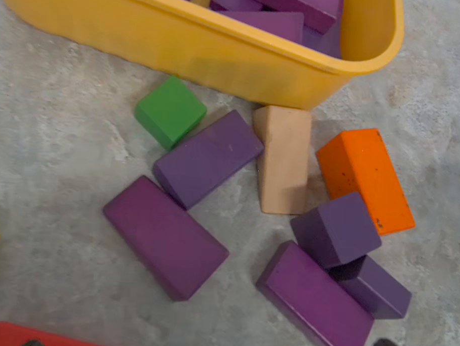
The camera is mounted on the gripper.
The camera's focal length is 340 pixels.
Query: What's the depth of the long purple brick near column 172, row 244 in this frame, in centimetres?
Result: 16.2 cm
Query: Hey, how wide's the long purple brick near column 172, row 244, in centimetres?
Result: 3.0 cm
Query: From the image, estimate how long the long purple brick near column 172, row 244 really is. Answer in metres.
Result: 0.060 m
